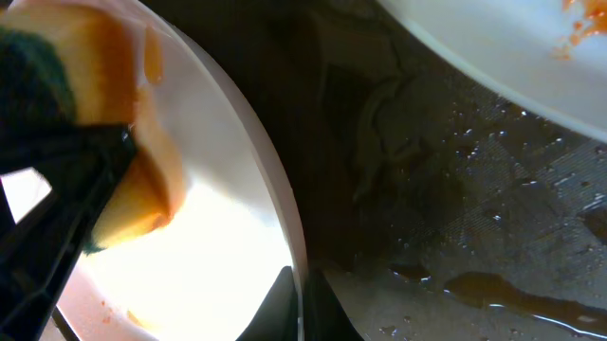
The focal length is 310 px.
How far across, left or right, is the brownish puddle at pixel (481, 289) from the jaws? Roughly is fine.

5 centimeters right.

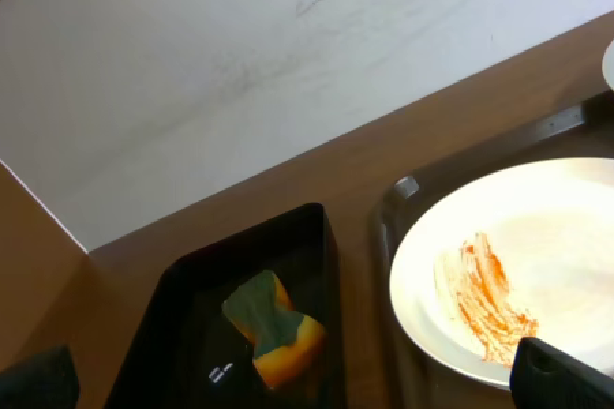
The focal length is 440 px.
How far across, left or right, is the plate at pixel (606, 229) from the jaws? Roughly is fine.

19 centimeters right.

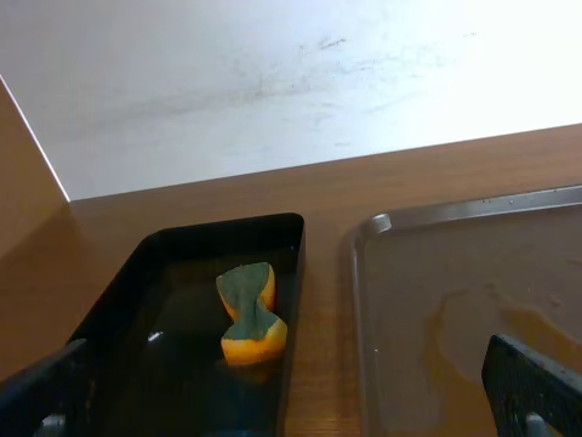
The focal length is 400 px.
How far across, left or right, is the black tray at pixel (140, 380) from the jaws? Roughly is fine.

12 centimeters left.

